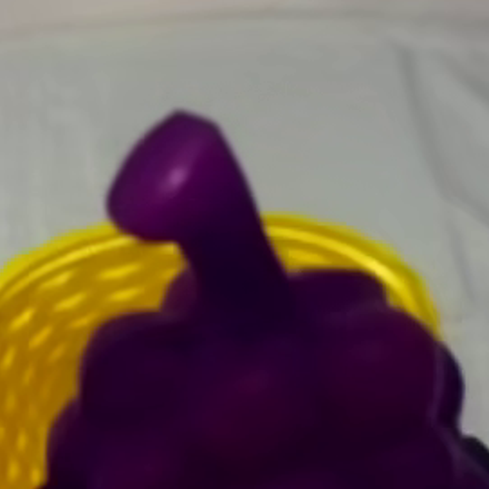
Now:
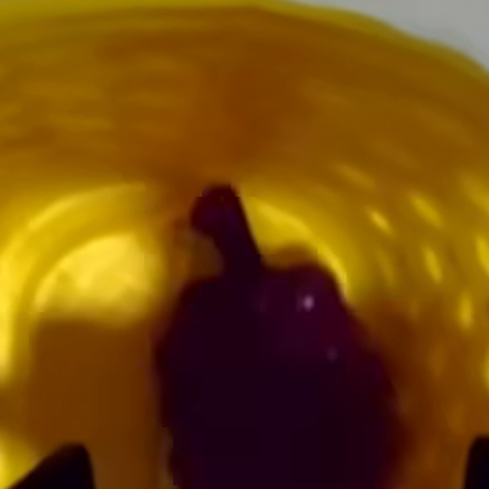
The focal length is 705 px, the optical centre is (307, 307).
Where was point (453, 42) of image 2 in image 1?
[326, 221]
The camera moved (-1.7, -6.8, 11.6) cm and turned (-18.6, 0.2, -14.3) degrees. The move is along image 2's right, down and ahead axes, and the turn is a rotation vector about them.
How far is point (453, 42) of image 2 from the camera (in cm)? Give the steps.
Match in image 1: (326, 221)
Lens distortion: too large to triangulate
Depth by eye ≈ 23.5 cm
